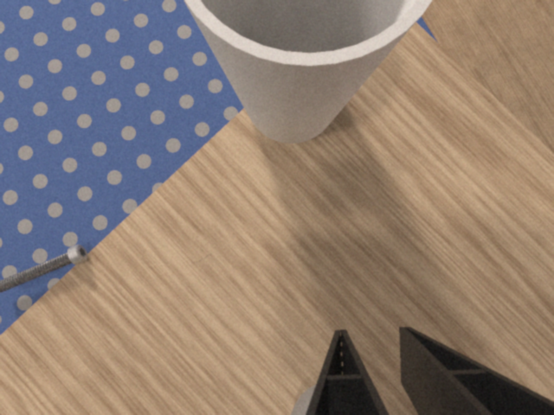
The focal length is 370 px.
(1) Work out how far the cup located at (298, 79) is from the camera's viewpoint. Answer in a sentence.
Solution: The camera sees the cup located at (298, 79) at a depth of 0.095 m.
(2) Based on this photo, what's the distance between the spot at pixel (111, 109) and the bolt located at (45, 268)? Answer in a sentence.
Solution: The 3D distance between the spot at pixel (111, 109) and the bolt located at (45, 268) comes to 0.087 m.
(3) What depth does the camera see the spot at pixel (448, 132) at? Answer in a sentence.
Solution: The distance from the camera to the spot at pixel (448, 132) is 0.195 m.
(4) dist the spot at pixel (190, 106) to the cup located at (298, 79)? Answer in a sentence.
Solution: The distance separating the spot at pixel (190, 106) and the cup located at (298, 79) is roughly 0.119 m.
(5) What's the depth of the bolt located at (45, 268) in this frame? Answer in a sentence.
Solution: The distance between the lens and the bolt located at (45, 268) is 0.183 m.
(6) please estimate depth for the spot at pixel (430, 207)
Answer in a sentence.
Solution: From the viewpoint of this photo, the spot at pixel (430, 207) is 0.192 m away.
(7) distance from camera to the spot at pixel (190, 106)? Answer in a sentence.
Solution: The scene depth at the spot at pixel (190, 106) is 0.199 m.
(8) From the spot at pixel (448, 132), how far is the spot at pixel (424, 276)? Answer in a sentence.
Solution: The straight-line distance between the spot at pixel (448, 132) and the spot at pixel (424, 276) is 0.076 m.
